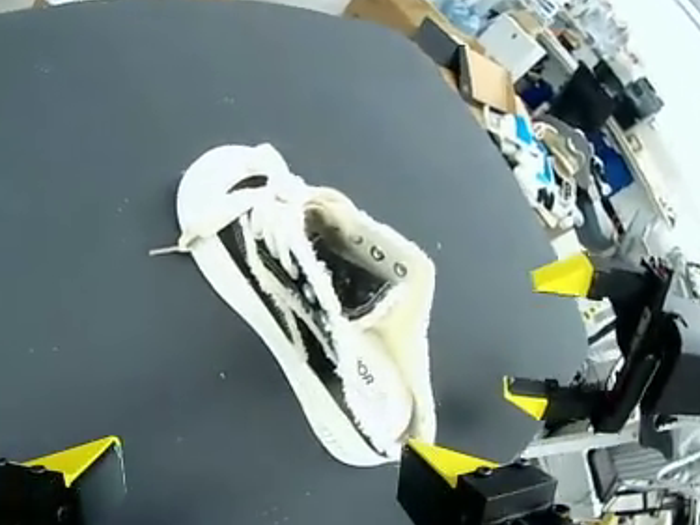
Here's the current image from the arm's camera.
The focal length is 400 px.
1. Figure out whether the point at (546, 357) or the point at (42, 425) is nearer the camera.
the point at (42, 425)
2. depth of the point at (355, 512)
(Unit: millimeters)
250 millimeters
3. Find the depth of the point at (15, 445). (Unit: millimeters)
148 millimeters
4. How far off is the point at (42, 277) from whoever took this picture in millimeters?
200 millimeters
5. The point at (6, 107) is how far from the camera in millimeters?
228 millimeters
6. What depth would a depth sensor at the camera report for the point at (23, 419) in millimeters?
158 millimeters
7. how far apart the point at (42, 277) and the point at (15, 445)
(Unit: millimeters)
112 millimeters
